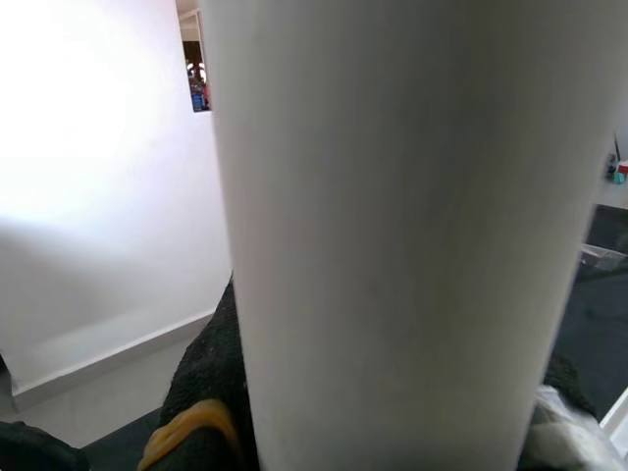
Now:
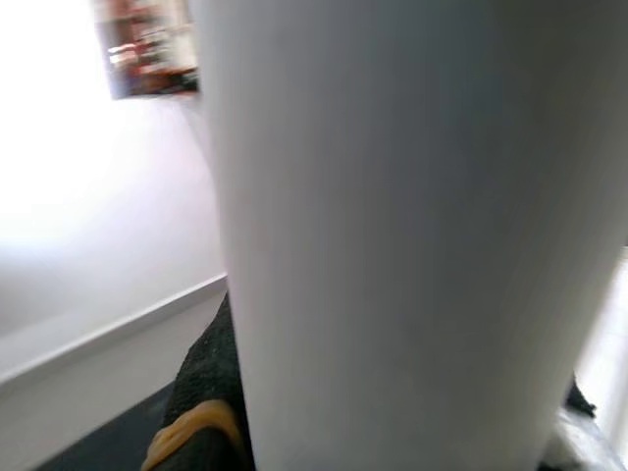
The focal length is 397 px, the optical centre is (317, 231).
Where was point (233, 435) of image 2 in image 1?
on the gripper
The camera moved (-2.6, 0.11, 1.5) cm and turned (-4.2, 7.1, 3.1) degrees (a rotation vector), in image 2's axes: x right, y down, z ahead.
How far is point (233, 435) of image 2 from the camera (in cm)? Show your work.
Same point in image 1: it moves with the camera, so can't triangulate
Depth ~ 6.4 cm
